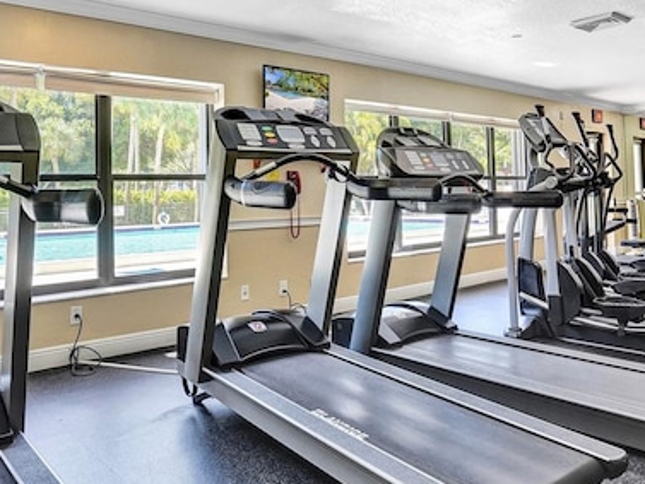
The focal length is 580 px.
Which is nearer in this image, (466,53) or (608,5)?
(608,5)

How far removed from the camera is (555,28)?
476 centimetres

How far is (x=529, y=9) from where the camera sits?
4.24m

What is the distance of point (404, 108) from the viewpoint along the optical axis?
6094mm

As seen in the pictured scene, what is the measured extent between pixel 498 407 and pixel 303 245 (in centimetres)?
296

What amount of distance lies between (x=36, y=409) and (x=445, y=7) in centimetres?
371

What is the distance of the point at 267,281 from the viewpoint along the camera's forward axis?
500cm

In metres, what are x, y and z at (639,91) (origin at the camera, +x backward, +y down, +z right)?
(-7.80, -2.02, 4.23)

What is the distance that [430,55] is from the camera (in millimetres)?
5621

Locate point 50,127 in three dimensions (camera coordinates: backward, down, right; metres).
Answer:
(-4.00, -0.80, -1.90)

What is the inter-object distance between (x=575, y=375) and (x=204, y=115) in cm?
331

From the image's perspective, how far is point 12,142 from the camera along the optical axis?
229 cm

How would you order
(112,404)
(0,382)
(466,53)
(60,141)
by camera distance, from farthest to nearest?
(466,53) > (60,141) > (112,404) > (0,382)

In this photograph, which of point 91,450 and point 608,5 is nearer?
point 91,450

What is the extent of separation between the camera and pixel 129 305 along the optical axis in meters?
4.28

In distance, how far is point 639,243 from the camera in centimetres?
608

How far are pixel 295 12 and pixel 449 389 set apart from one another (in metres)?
2.86

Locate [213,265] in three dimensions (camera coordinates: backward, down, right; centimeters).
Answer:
(-297, 12, -56)

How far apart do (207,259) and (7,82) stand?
192cm

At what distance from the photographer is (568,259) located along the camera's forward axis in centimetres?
451

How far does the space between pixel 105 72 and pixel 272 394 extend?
266 centimetres

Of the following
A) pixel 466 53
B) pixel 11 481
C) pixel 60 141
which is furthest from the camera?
pixel 466 53

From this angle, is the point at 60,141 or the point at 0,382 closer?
the point at 0,382
